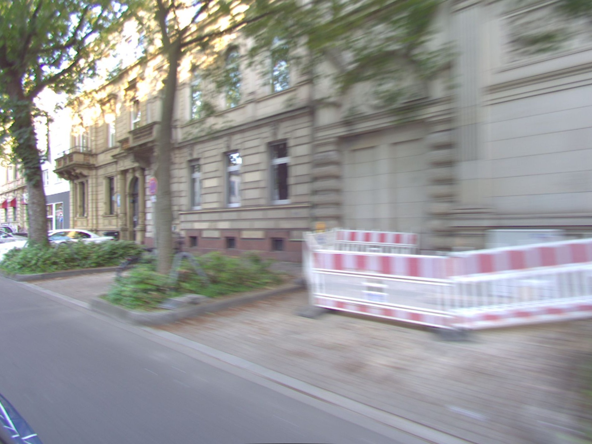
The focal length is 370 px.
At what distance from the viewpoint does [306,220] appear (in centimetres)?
1178

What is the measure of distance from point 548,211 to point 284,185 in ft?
39.3

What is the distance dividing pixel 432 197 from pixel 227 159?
27.8 feet

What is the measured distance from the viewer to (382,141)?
33.9ft

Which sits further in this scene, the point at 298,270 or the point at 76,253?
the point at 76,253

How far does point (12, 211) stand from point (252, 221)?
3402cm

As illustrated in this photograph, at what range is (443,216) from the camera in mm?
8877

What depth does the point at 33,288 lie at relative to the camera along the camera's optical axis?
352 inches

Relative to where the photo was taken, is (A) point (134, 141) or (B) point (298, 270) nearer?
(B) point (298, 270)

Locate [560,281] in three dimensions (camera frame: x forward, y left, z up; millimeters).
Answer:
(4730, -3368, -731)

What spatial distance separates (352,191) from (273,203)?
3200mm

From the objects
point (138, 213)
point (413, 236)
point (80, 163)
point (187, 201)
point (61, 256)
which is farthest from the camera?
point (80, 163)

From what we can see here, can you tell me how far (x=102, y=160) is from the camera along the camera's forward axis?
2230 centimetres

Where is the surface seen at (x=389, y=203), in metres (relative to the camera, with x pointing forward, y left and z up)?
(10.17, -2.57, 0.49)

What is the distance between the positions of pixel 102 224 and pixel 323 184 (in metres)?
16.8

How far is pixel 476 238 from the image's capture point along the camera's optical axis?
8186 mm

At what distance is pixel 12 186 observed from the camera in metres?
35.9

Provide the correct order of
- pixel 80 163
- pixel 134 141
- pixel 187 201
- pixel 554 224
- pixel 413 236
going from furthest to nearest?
pixel 80 163 → pixel 134 141 → pixel 187 201 → pixel 413 236 → pixel 554 224

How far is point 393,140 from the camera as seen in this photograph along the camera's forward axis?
10.1 metres

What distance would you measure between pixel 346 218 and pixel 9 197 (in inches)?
1556

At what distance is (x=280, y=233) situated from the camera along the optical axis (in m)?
12.4

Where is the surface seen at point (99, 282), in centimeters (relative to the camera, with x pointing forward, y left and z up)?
(966, 517, -154)

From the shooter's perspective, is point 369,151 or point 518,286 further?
point 369,151
